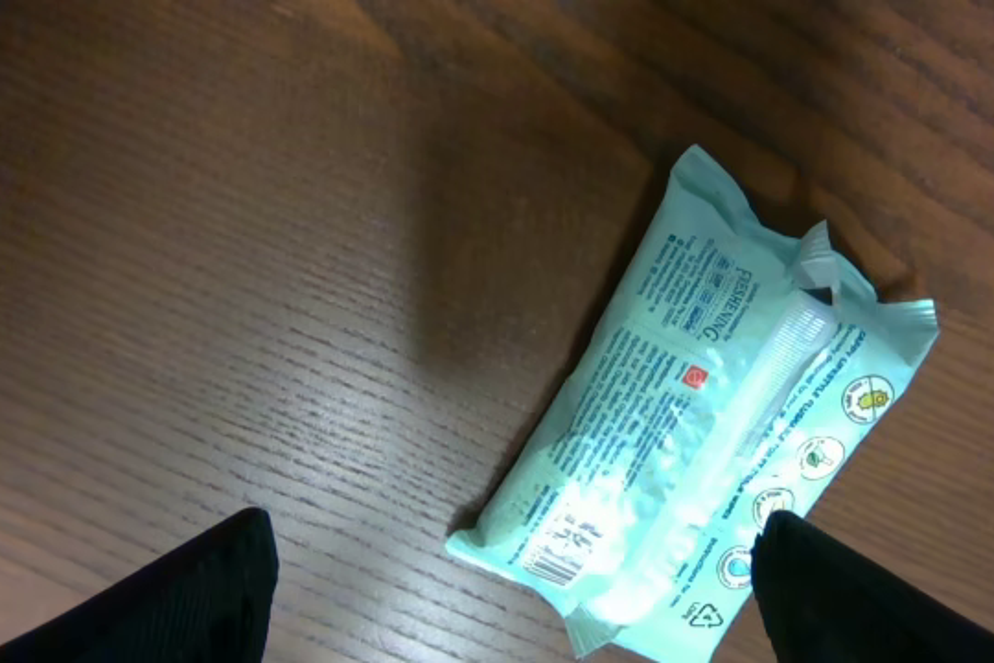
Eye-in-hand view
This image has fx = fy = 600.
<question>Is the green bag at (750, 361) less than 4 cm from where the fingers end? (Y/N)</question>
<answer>N</answer>
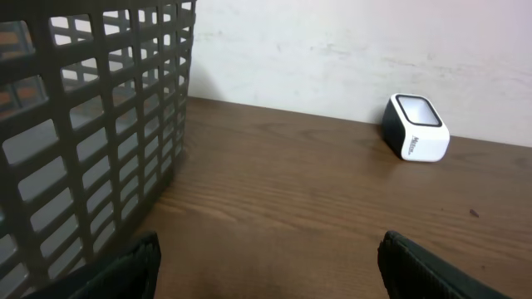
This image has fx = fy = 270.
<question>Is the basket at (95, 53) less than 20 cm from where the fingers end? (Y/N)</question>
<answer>Y</answer>
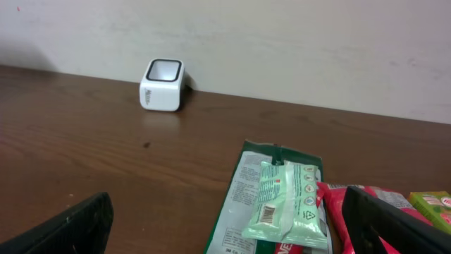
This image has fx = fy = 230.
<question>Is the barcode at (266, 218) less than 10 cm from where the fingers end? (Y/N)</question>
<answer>N</answer>
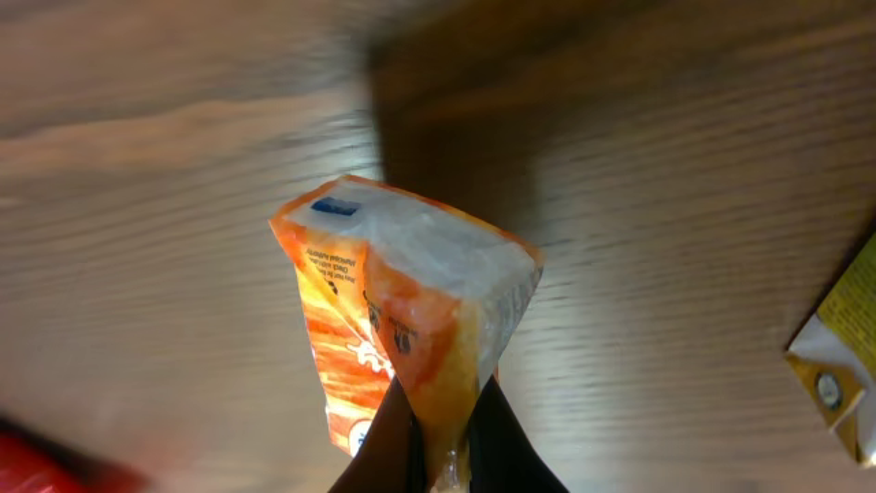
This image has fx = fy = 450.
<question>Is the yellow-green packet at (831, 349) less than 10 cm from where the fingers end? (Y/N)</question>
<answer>N</answer>
